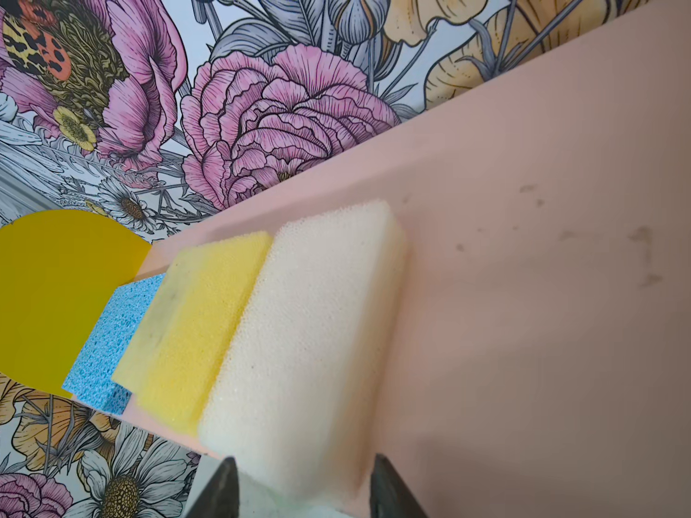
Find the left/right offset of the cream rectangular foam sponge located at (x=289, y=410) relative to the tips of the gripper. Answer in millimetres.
Left: 4 millimetres
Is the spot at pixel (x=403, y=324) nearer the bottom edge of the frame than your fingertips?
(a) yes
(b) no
(b)
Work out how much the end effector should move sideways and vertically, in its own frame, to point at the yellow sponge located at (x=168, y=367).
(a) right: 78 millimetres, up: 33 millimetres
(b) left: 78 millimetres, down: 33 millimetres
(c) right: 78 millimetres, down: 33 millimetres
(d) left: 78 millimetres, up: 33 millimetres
(b)
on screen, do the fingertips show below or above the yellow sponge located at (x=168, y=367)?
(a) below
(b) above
(a)
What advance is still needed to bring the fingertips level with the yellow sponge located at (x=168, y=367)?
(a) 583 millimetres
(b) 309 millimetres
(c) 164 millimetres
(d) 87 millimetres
(d)
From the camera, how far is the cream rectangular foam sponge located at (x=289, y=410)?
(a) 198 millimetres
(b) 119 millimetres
(b)
